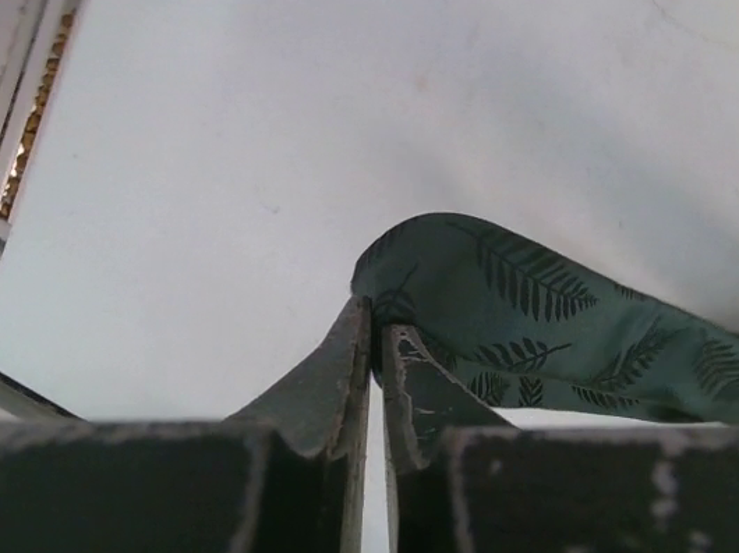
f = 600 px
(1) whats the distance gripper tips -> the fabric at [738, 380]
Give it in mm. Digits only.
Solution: 183
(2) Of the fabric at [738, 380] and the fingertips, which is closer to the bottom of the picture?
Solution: the fabric at [738, 380]
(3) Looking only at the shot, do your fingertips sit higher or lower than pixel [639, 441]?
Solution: higher
